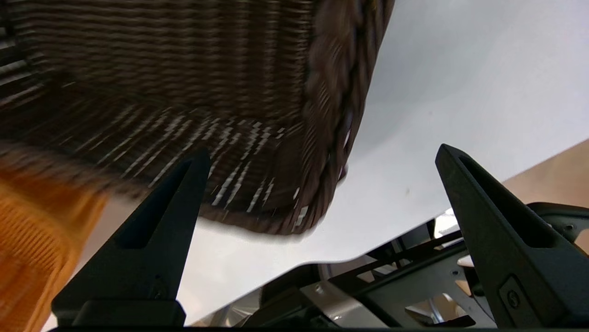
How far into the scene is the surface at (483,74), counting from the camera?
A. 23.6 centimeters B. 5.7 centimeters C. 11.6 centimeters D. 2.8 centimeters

A.

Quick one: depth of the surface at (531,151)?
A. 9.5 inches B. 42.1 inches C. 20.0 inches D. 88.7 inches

A.

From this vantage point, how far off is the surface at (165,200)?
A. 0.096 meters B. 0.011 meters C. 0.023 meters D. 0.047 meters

A.

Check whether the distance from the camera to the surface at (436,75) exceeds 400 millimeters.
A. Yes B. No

B.

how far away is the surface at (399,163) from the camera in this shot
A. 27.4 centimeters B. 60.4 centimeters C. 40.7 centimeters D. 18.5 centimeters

A.

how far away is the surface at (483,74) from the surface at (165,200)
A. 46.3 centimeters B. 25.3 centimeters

B.

